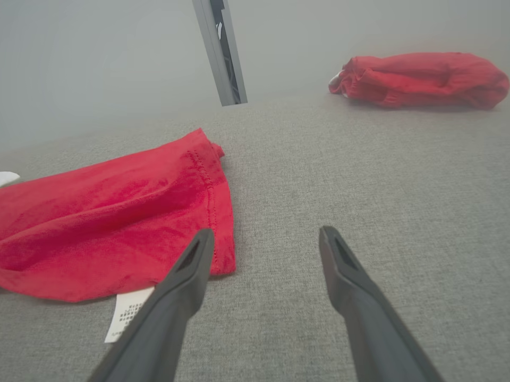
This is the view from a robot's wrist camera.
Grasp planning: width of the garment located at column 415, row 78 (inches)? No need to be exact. 2 inches
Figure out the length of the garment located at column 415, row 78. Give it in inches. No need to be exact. 8 inches
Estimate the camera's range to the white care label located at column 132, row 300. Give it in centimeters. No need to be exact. 16 centimeters
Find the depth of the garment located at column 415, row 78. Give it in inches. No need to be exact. 10 inches
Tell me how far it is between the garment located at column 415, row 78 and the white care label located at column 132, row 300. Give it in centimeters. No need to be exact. 32 centimeters
